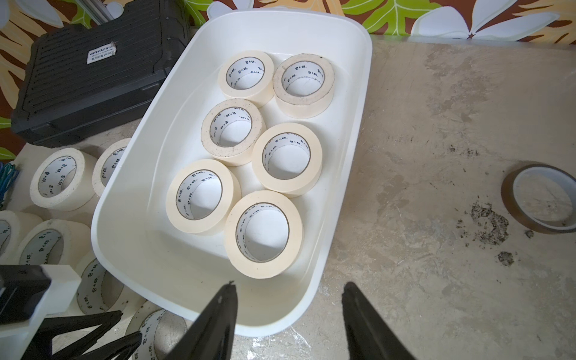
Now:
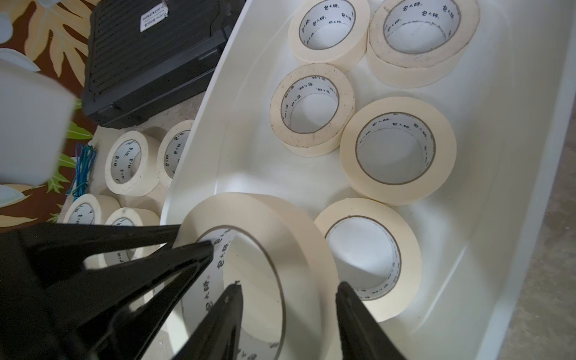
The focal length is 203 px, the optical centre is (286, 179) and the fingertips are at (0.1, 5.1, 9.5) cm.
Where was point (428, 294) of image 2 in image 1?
[309, 255]
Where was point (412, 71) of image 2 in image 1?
[298, 107]
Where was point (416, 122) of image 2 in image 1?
[301, 139]
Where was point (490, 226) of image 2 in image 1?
[332, 197]
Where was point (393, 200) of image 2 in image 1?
[285, 190]
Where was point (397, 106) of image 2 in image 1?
[289, 129]
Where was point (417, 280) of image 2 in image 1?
[298, 243]
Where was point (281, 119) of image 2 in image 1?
[209, 137]
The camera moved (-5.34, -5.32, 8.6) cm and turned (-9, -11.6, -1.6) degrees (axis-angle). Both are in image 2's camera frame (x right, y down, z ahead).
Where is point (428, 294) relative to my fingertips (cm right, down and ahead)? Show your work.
Match in image 1: (309, 255)
Lens distortion: small
With the camera's turn undone = (309, 255) rotated by (9, 11.6, 1.6) degrees = (348, 224)
Shift in x = 348 − 428 = -80 px
Pixels from centre = 348 − 286 = 62 px
Depth = (focal length × move right − pixels from centre × move ahead) ÷ shift = (203 × (-5.34) − 62 × 8.6) ÷ (-80) = (-1084.02 − 533.2) ÷ (-80) = -1617.22 ÷ (-80) = 20.2 cm
Right of the camera ≈ 14.3 cm
Down from the camera ≈ 10.8 cm
Offset = (right, down, depth) − fingertips = (14.3, 10.8, 20.2) − (0.1, 5.1, 9.5) = (14.2, 5.7, 10.7) cm
Is that point where the fingertips would close? no
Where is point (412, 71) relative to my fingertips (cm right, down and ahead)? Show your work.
Match in image 1: (298, 107)
Lens distortion: small
With the camera's turn undone = (298, 107) rotated by (9, 11.6, 1.6) degrees = (346, 66)
Shift in x = 346 − 412 = -66 px
Pixels from centre = 346 − 286 = 60 px
Depth = (focal length × move right − pixels from centre × move ahead) ÷ shift = (203 × (-5.34) − 60 × 8.6) ÷ (-66) = (-1084.02 − 516) ÷ (-66) = -1600.02 ÷ (-66) = 24.2 cm
Right of the camera ≈ 15.1 cm
Down from the camera ≈ -12.1 cm
Offset = (right, down, depth) − fingertips = (15.1, -12.1, 24.2) − (0.1, 5.1, 9.5) = (15.0, -17.2, 14.7) cm
Is that point where the fingertips would close? no
